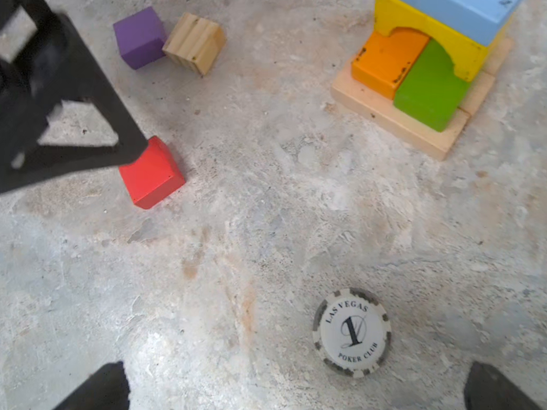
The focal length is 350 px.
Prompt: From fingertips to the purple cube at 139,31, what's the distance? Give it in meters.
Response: 0.233 m

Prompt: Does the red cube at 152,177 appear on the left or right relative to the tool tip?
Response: left

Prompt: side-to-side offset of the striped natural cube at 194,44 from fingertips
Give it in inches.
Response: left 2.4 in

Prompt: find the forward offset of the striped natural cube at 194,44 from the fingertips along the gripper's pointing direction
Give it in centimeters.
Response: 18.5 cm

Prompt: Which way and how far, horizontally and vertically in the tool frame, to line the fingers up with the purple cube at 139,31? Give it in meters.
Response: left 0.102 m, then up 0.066 m

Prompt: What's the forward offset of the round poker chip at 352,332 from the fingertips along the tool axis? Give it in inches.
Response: 2.7 in

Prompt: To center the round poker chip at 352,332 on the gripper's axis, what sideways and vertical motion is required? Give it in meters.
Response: right 0.032 m, then down 0.058 m

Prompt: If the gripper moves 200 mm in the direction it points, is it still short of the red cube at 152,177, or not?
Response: no

